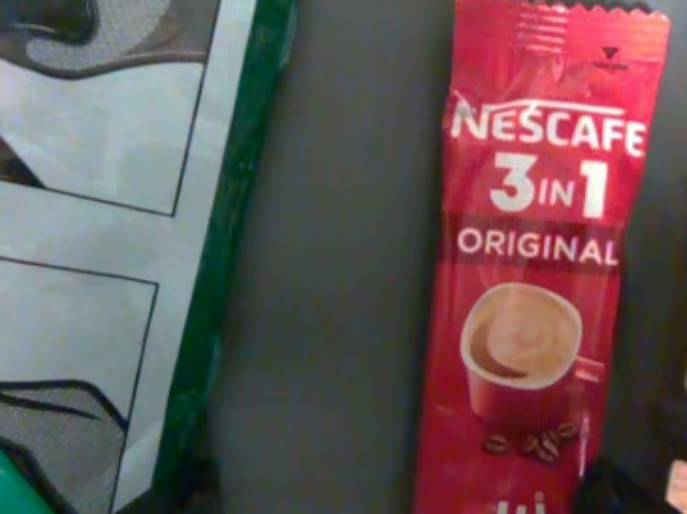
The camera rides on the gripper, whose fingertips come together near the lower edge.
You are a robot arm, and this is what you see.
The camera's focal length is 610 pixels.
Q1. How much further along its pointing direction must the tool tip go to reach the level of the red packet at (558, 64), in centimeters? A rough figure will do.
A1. 1 cm

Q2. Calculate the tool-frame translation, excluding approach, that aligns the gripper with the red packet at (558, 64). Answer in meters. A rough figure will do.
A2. Right: 0.02 m; up: 0.06 m

